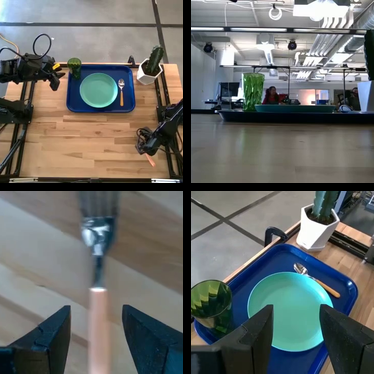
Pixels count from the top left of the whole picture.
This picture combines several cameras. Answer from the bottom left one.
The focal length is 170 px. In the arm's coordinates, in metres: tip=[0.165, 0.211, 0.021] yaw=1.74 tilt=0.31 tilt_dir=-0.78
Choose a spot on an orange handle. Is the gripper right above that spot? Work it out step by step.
Orange handle: pixel (97, 325)
Where the gripper would land: (105, 287)
Error right in the picture ≈ -0.004 m
Error up in the picture ≈ -0.040 m
Picture right, in the arm's axes = (cos(yaw), sin(yaw)) = (cos(1.74), sin(1.74)) = (-0.168, 0.986)
Picture up, in the arm's axes = (-sin(yaw), cos(yaw)) = (-0.986, -0.168)
Move = error right × picture right + error up × picture up = -0.004 × (-0.168, 0.986) + (-0.040) × (-0.986, -0.168) = (0.040, 0.003) m
Goal = tip + move = (0.165, 0.211) + (0.040, 0.003) = (0.205, 0.214) m
Distance to move = √(0.040² + 0.003²) = 0.040 m
Lined up (within 0.02 m)? 0.040 ≥ 0.02, so no
